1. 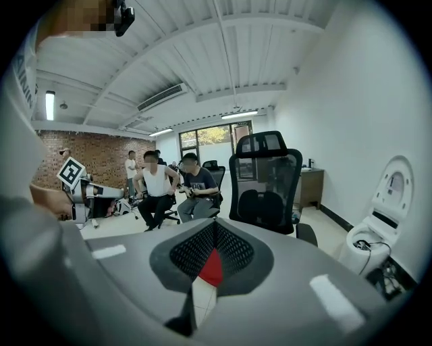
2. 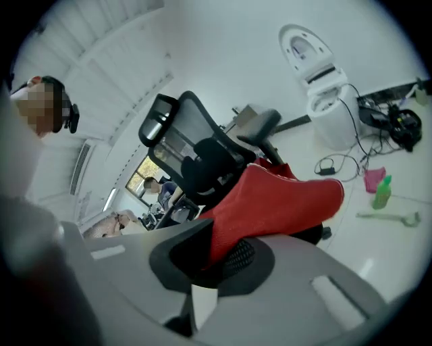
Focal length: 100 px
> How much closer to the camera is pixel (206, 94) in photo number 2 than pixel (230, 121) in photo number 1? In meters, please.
2.01 m
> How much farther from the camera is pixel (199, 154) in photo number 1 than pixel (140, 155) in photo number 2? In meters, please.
1.11 m
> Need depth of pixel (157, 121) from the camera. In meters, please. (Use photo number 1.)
3.21 m
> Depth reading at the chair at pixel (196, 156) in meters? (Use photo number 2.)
0.56 m
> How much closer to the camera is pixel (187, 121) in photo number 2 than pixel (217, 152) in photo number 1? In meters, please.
3.79 m
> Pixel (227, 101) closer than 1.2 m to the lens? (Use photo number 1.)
no
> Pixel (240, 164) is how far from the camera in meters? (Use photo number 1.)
0.73 m
